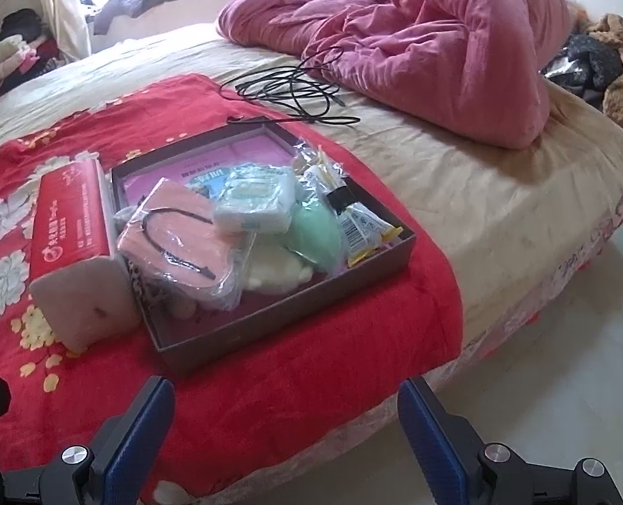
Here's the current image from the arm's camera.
[INFO] depth at the spot at x=390, y=109 (inches): 23
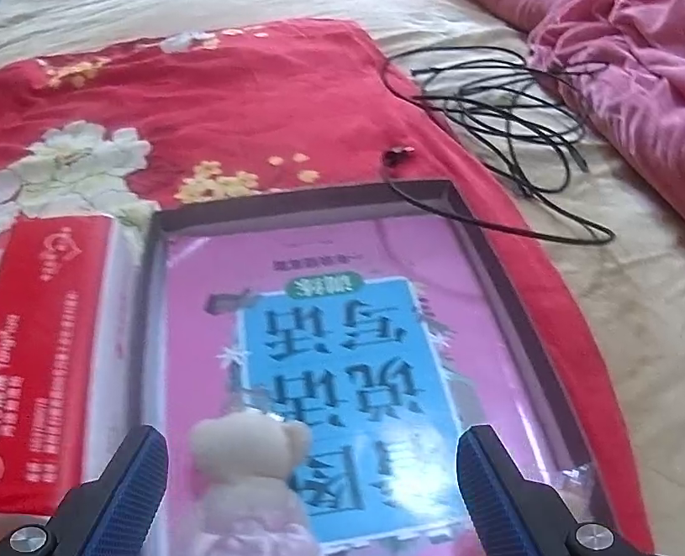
[INFO] depth at the spot at x=595, y=391 (inches): 11
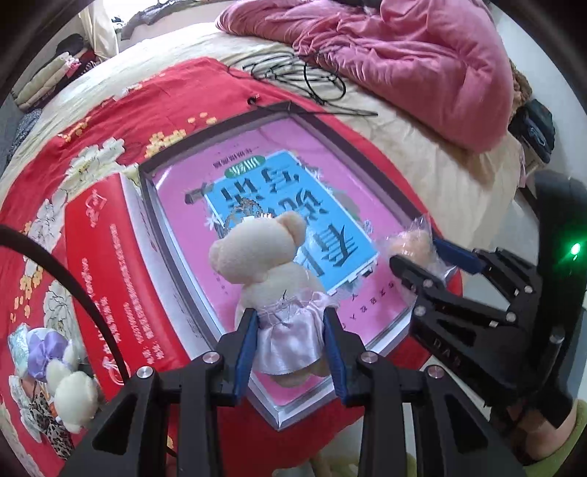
[INFO] depth at the spot at x=331, y=160 (inches): 10
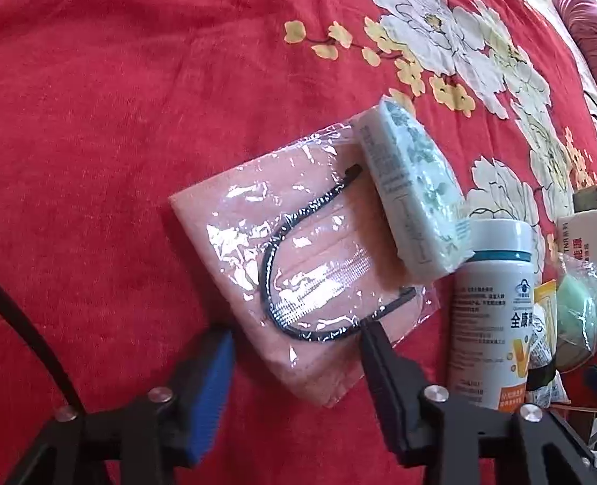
[INFO] depth at the spot at x=163, y=412 (inches): 3
